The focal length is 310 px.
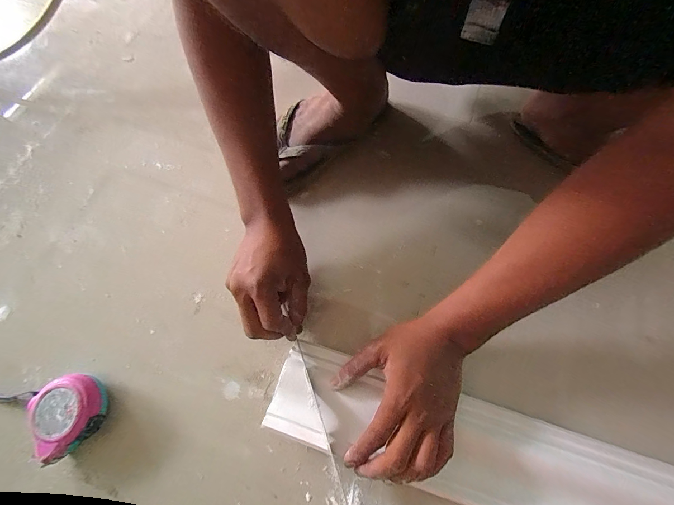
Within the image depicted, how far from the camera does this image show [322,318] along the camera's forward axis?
0.38m

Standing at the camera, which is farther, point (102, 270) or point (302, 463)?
point (102, 270)

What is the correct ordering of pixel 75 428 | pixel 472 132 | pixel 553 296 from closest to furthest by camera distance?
pixel 553 296
pixel 75 428
pixel 472 132

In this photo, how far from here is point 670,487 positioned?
34.4 cm

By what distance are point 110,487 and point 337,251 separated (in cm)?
34.4

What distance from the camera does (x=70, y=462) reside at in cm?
32.5

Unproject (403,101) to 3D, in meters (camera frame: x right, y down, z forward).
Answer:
(0.100, -0.226, 0.472)

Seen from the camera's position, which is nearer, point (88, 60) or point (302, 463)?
point (302, 463)

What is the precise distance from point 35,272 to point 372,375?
438 mm

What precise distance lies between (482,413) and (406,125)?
39.9 cm

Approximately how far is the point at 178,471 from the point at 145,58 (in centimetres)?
62.6

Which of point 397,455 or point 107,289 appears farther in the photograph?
point 107,289

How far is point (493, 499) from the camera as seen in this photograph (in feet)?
1.02

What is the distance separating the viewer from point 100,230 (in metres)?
0.42

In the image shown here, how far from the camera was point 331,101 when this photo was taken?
410 mm

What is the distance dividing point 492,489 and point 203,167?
51.8 cm

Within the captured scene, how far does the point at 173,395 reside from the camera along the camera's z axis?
0.35m

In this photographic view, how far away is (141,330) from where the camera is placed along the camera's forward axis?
0.37 m

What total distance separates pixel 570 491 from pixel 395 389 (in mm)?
209

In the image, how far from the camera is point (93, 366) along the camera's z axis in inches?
14.07

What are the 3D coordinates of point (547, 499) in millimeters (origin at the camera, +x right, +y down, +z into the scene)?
(206, 242, 307)

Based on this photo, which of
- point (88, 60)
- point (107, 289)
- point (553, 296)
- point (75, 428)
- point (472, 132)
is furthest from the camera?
point (88, 60)

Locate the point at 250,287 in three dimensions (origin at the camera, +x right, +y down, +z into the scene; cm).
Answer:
(-8.2, 3.3, 29.8)
